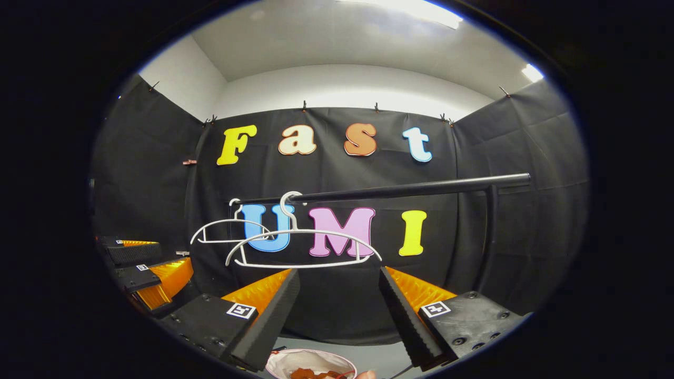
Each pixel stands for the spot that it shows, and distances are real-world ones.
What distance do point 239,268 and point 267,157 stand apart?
796mm

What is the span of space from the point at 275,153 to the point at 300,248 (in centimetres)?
63.3

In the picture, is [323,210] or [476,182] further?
[323,210]

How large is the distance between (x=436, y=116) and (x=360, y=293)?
163.8cm

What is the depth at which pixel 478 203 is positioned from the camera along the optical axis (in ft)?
2.47

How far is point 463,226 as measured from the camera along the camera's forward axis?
0.80 m

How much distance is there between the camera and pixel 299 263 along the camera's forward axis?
81.1 centimetres

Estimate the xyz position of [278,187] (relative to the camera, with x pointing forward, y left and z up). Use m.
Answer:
(0.894, 0.334, 0.041)

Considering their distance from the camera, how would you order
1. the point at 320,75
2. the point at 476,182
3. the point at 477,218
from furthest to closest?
the point at 320,75
the point at 477,218
the point at 476,182

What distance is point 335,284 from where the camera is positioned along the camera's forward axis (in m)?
0.79

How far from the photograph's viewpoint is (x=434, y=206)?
0.87 meters

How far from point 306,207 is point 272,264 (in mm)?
416

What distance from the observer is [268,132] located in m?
0.96

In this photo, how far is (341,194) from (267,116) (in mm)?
1064

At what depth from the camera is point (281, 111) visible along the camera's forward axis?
100.6 centimetres

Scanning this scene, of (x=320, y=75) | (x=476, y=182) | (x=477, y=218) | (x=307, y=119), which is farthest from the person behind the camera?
(x=320, y=75)

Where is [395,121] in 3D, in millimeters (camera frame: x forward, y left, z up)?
(1036, -396, 569)

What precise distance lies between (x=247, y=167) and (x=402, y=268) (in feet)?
3.66

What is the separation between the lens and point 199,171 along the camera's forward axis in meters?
0.87

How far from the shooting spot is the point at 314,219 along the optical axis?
2.814 feet

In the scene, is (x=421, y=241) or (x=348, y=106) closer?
(x=421, y=241)

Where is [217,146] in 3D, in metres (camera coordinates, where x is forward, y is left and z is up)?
(0.916, 0.850, 0.375)

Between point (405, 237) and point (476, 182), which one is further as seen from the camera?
point (405, 237)
